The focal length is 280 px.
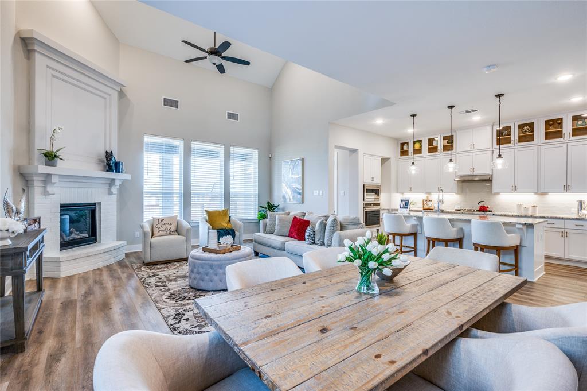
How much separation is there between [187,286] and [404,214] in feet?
12.3

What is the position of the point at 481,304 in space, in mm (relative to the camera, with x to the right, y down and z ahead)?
(886, 514, 1306)

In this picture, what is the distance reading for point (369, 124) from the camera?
614cm

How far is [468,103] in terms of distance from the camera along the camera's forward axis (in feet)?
15.3

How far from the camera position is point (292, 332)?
1.02 metres

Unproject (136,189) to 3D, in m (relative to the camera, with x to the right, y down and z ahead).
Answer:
(-3.36, -0.12, 5.91)

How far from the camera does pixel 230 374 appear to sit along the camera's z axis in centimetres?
121

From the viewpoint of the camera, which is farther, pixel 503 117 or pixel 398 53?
pixel 503 117

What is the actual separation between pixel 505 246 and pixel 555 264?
2.16 meters

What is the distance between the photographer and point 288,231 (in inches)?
200

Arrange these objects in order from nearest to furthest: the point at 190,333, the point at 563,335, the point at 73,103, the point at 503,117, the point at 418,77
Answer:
the point at 563,335, the point at 190,333, the point at 418,77, the point at 73,103, the point at 503,117

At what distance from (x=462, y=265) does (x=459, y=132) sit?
210 inches

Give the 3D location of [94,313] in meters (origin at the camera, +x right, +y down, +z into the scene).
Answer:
(-2.06, 1.21, 2.86)

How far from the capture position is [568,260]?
478 centimetres

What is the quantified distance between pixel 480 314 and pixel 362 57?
2.93 metres

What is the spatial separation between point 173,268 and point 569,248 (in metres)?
6.66

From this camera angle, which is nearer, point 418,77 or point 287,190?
point 418,77

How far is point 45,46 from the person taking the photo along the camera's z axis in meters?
4.02

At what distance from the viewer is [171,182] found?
6387mm

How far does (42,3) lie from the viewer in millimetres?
4078

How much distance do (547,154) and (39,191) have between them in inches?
338

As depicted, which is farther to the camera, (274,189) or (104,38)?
(274,189)

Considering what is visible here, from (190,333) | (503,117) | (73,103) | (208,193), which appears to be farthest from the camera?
(208,193)
